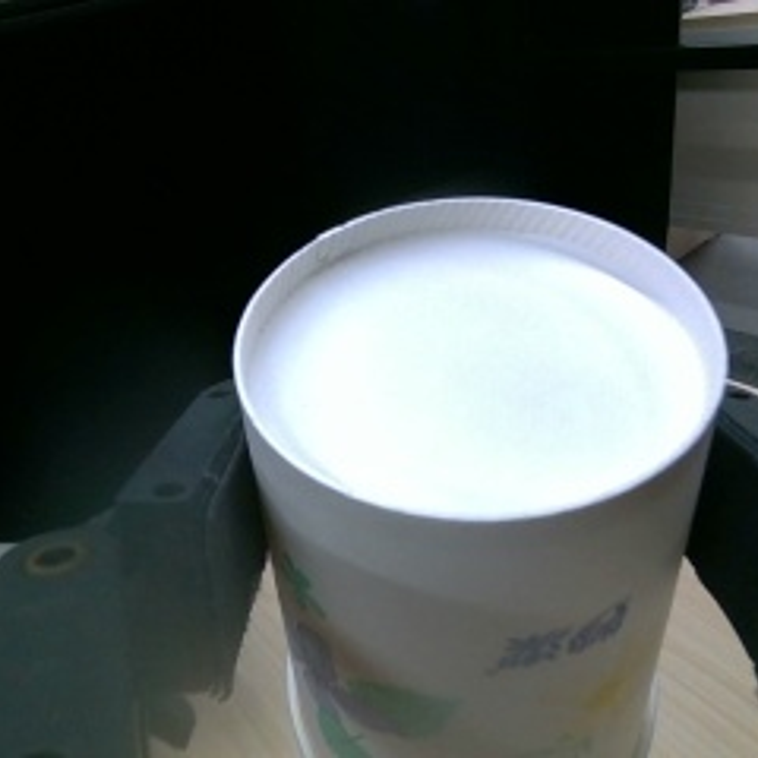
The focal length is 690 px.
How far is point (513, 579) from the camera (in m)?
0.065
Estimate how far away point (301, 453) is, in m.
0.072
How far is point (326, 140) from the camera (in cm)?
81.4
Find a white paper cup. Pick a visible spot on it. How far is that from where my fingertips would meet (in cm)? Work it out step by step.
Where the fingertips would meet: pixel (463, 418), depth ≈ 11.2 cm
White paper cup: pixel (481, 348), depth ≈ 8.1 cm
Ahead = object depth - fingertip depth = 8.1 - 11.2 = -3.1 cm
Right of the fingertips ≈ 0.0 cm
Down from the fingertips ≈ -1.0 cm
Total distance = sqrt(ahead^2 + right^2 + down^2) = sqrt((-3.1)^2 + 0.0^2 + (-1.0)^2) = 3.3 cm
